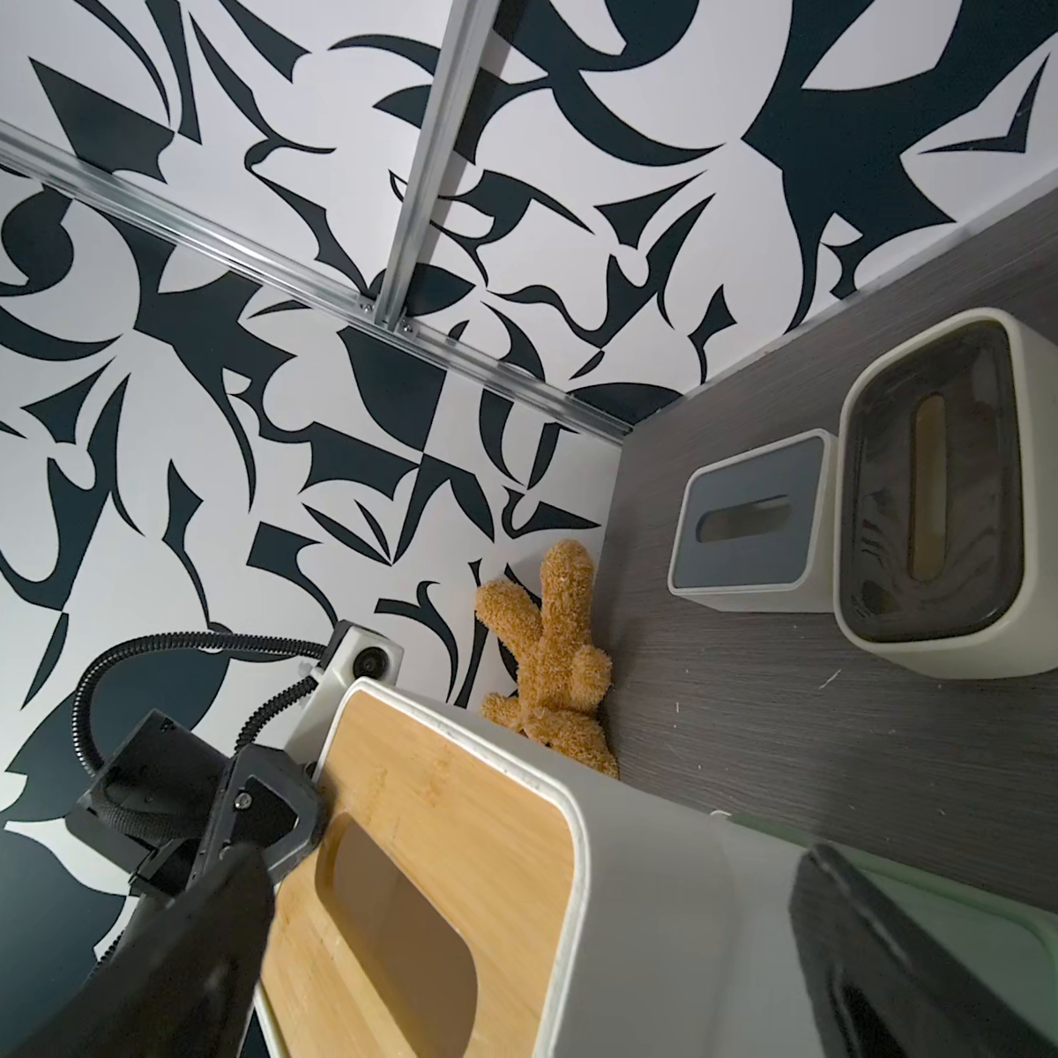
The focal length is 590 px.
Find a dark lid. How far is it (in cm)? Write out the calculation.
Position in the image: (932, 475)
Edge pixels: (929, 343), (929, 638)
Size in pixels = 638 - 343 = 295 px
True size ≈ 18.1 cm
Distance = focal length · true size / size in pixels = 590 · 18.1 / 295 = 36.2 cm
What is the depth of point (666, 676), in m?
0.65
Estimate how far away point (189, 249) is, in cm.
77.6
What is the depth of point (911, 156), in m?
0.46
